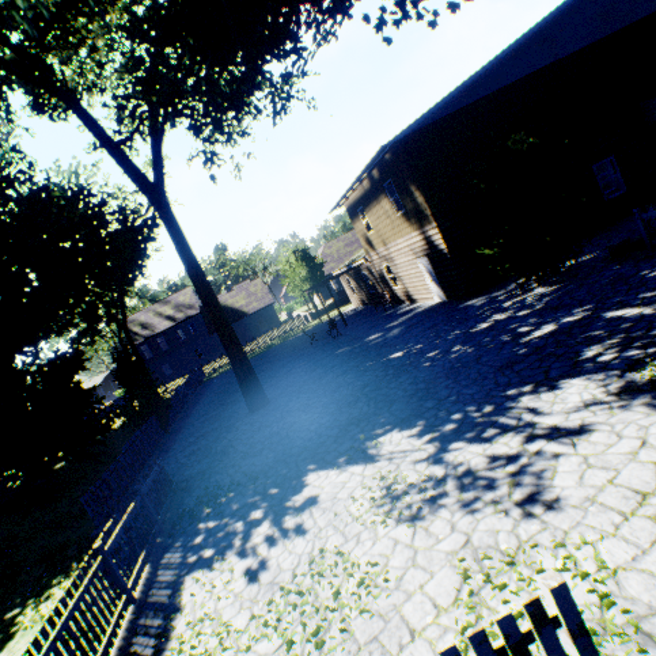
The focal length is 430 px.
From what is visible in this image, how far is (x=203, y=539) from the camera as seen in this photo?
832cm

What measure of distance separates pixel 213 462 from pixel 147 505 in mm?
3714

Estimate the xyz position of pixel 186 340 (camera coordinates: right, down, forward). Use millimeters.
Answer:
(-20310, 1871, 60666)

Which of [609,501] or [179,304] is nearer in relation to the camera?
[609,501]

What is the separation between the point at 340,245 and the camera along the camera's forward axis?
6779 centimetres

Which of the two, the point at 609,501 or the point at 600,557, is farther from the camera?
the point at 609,501

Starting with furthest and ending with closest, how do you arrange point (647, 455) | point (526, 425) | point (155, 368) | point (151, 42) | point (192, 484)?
point (155, 368), point (192, 484), point (151, 42), point (526, 425), point (647, 455)

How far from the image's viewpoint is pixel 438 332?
15703mm

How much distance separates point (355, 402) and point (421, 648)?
829 cm

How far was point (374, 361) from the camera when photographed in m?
15.8

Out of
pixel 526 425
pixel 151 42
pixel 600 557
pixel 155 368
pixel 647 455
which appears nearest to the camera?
pixel 600 557

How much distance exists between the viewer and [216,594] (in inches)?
251

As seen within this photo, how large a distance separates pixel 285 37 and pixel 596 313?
9.65 m

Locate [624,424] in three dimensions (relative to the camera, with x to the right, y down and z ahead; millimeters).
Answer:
(3958, 1322, 6119)

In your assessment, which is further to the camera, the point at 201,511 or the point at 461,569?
the point at 201,511

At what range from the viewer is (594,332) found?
9.54m

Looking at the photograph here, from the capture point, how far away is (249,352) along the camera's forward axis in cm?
4268

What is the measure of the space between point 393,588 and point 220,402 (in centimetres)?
1929

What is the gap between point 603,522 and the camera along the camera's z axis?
184 inches

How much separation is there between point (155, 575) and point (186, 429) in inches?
508

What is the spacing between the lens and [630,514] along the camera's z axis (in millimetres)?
4634

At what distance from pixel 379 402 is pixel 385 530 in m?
5.39

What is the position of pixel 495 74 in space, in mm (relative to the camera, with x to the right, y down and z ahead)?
(6544, -10019, 18462)
